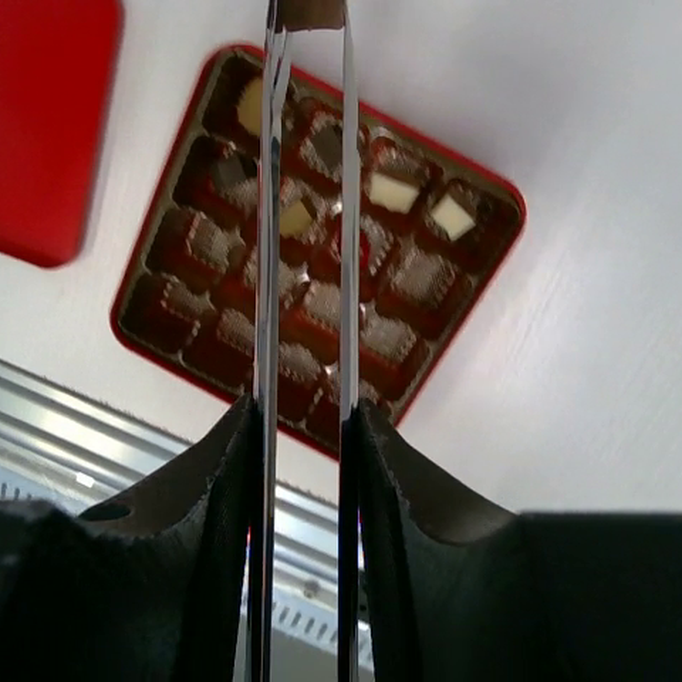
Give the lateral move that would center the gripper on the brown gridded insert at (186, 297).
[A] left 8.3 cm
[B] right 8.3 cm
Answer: A
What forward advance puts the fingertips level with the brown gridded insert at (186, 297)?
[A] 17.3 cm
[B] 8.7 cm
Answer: A
